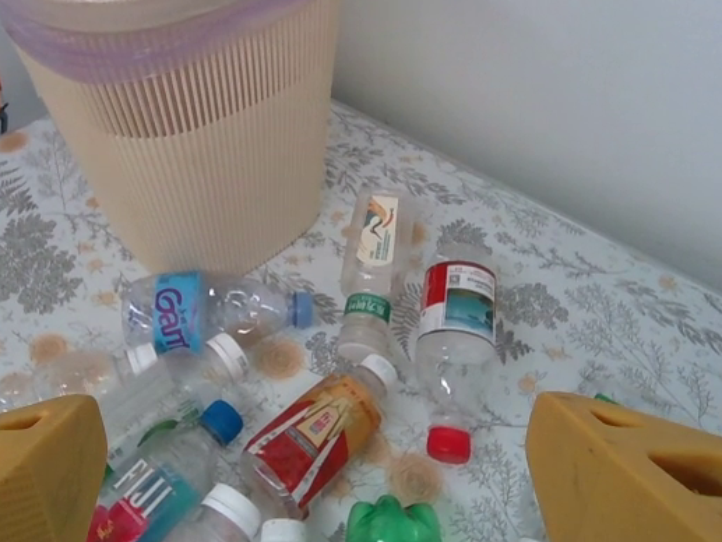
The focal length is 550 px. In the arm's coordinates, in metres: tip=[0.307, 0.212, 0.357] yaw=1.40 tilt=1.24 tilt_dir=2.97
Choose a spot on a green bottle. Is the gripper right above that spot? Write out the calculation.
Green bottle: pixel (381, 530)
Where the gripper would land: below the picture
Gap right in the picture ≈ 0.042 m
Gap up in the picture ≈ 0.063 m
Picture right, in the arm's axes = (cos(yaw), sin(yaw)) = (cos(1.40), sin(1.40)) = (0.170, 0.985)
Picture up, in the arm's axes = (-sin(yaw), cos(yaw)) = (-0.985, 0.170)
Move = gap right × picture right + gap up × picture up = 0.042 × (0.170, 0.985) + 0.063 × (-0.985, 0.170) = (-0.055, 0.052) m
Goal = tip + move = (0.307, 0.212) + (-0.055, 0.052) = (0.252, 0.264) m
Length of the move = √((-0.055)² + 0.052²) = 0.076 m
Lined up (within 0.02 m)? 0.076 ≥ 0.02, so no
